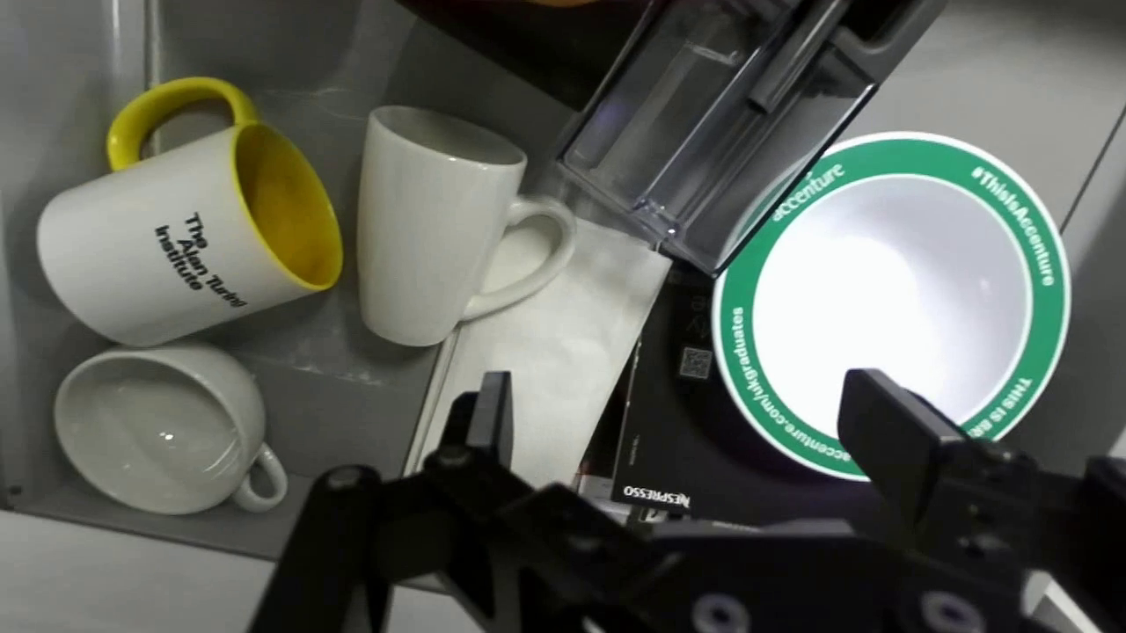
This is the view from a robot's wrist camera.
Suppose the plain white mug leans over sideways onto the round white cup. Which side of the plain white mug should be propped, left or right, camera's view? Left
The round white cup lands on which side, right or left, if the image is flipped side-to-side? Right
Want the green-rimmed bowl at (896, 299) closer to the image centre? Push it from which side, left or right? Right
